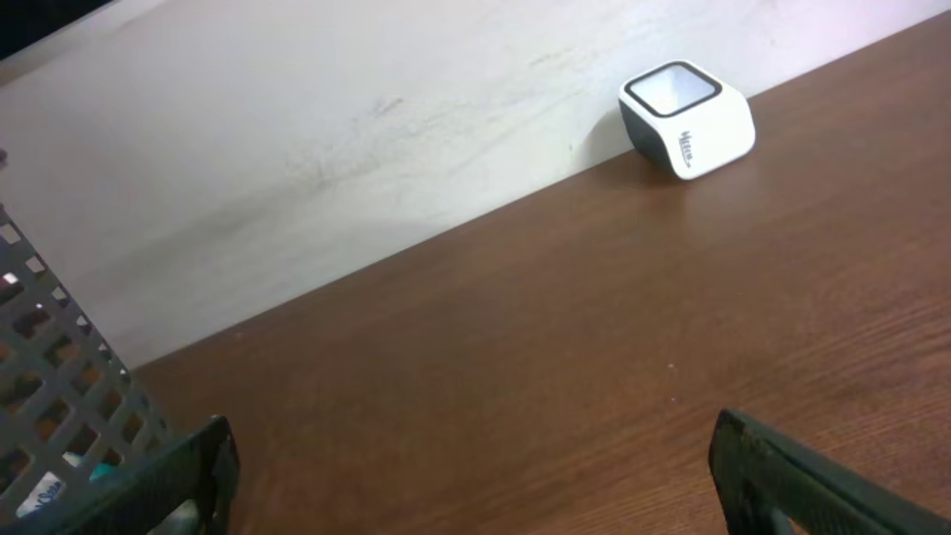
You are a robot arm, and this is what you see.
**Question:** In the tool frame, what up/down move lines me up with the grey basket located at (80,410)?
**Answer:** down: 131 mm

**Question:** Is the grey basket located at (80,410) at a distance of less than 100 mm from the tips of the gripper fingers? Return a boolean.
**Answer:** false

